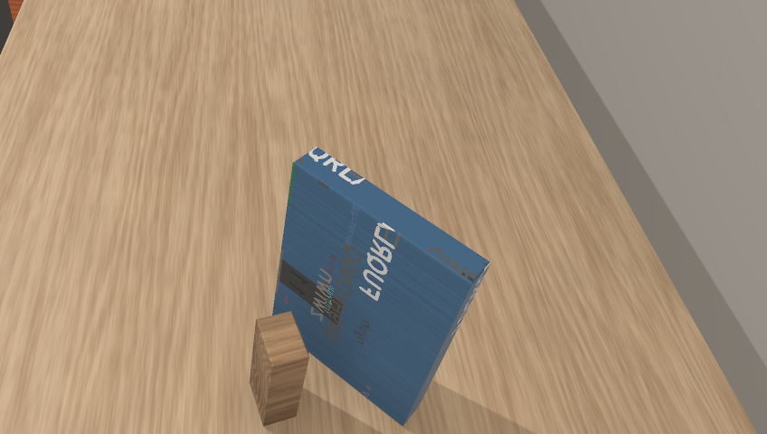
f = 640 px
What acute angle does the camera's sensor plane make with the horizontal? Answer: 45°
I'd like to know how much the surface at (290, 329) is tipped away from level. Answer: 0°
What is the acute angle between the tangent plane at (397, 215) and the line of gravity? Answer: 90°
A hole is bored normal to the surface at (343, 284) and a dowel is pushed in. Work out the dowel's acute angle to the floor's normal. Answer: 90°
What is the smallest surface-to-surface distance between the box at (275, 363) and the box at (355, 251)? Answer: 2 cm
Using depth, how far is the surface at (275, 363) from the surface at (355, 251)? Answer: 6 cm
